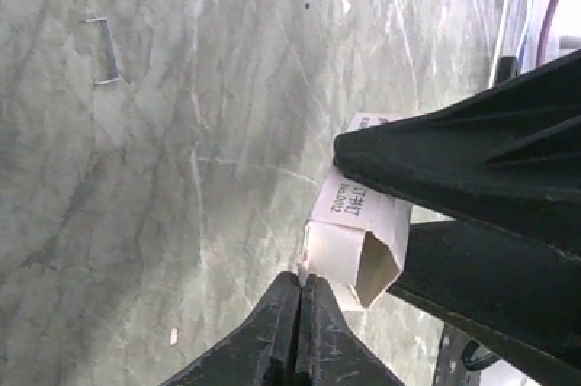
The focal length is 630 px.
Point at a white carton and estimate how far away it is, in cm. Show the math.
Pixel: (355, 244)
Endpoints: (306, 222), (401, 269)
Size in pixels = √((401 - 306)² + (269 - 222)²) = 106 px
Physical size ≈ 2.6 cm
Depth = focal length × physical size / size in pixels = 630 × 2.6 / 106 = 15.5 cm
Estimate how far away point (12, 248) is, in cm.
11.5
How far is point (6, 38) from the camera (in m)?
0.110
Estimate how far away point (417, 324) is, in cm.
34.0
